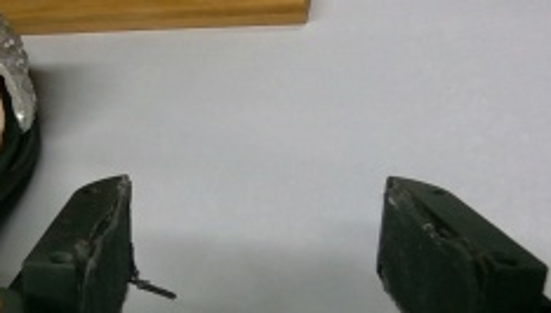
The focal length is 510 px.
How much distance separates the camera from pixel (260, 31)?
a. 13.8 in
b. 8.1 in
b

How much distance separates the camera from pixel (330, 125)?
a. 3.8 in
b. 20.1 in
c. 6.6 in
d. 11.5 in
c

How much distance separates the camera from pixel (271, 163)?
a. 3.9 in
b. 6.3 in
b

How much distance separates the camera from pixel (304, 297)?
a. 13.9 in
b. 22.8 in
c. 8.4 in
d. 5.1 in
d

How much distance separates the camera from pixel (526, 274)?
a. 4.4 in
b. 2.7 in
b

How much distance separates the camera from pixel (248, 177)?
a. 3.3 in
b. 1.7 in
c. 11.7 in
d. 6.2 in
d

